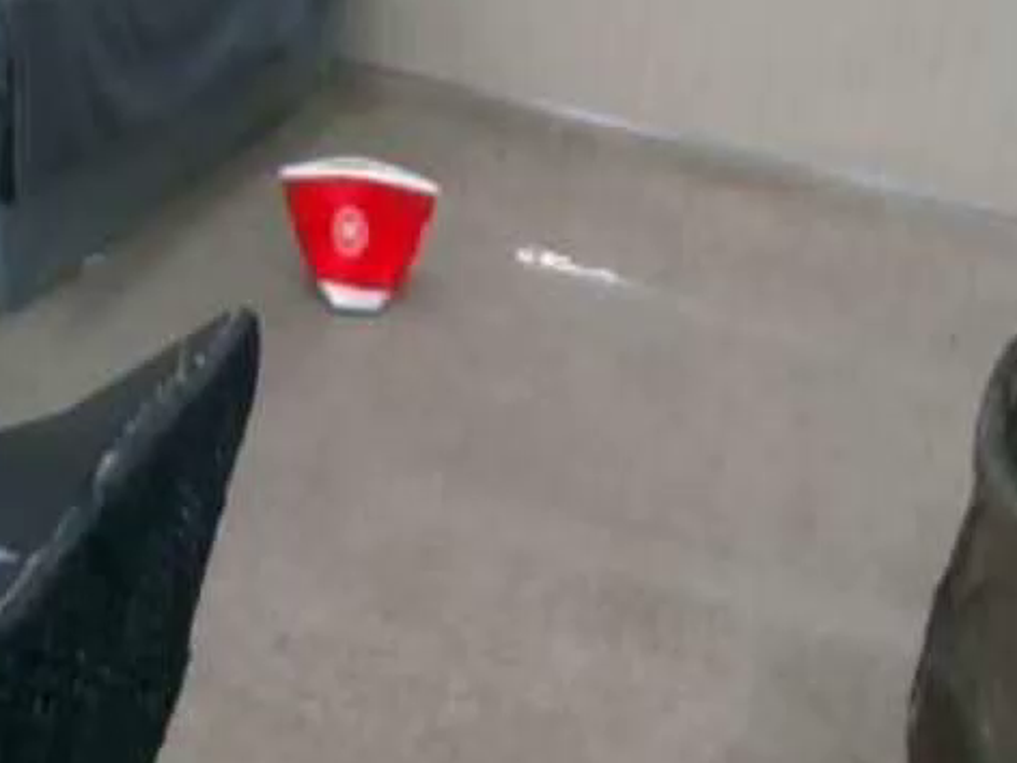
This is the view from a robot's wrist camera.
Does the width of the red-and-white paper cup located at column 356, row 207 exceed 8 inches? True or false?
false
